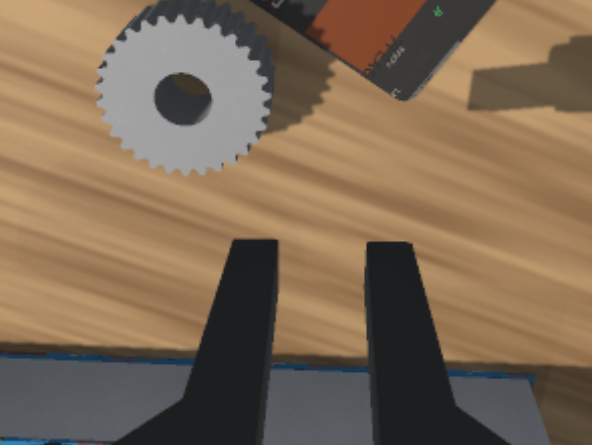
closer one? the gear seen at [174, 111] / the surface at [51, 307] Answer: The gear seen at [174, 111].
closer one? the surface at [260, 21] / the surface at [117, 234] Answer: The surface at [260, 21].
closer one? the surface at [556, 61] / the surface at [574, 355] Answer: The surface at [556, 61].
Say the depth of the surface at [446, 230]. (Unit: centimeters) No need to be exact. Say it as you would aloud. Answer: Seventeen centimetres.
